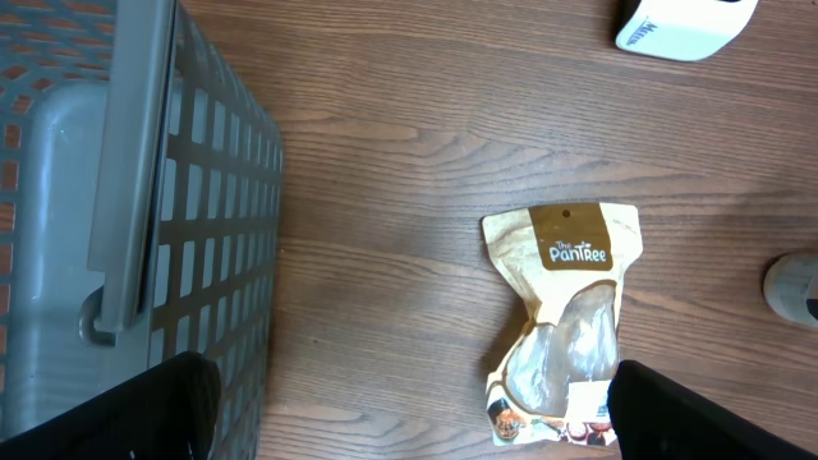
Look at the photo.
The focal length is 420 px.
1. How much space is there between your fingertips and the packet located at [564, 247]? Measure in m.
0.313 m.
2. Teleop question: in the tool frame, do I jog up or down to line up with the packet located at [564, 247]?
Down.
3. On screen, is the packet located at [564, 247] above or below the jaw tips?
Above.
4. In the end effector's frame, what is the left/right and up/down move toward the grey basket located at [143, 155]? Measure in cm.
9.3 cm to the left and 3.3 cm up.
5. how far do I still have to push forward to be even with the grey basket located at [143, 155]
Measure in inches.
2.8 in.
